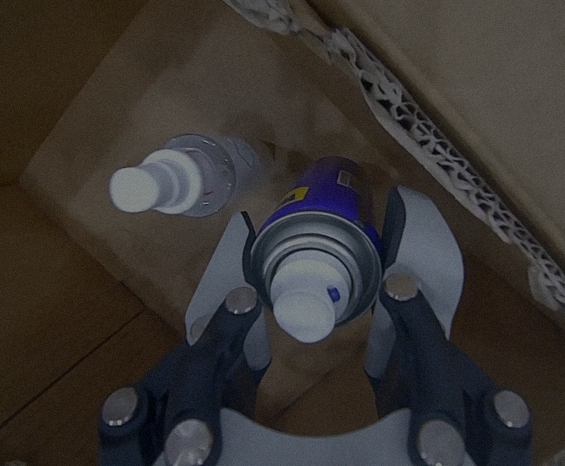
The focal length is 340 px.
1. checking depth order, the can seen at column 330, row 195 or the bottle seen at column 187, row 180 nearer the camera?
The can is closer to the camera.
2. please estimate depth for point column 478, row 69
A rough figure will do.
0.07 metres or so.
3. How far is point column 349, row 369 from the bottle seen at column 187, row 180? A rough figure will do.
That's roughly 0.19 metres.
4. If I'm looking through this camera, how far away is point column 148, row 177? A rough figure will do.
Somewhere near 0.12 metres.
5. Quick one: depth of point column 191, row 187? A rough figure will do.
Approximately 0.14 metres.
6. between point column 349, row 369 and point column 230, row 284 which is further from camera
Point column 349, row 369, I'd say.
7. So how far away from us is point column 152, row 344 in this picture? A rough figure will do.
0.28 metres, roughly.
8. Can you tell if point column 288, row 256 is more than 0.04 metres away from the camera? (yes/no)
Yes.
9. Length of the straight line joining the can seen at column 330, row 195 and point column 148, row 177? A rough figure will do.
approx 0.06 metres
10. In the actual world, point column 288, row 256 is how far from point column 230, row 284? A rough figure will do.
It comes to 0.02 metres.
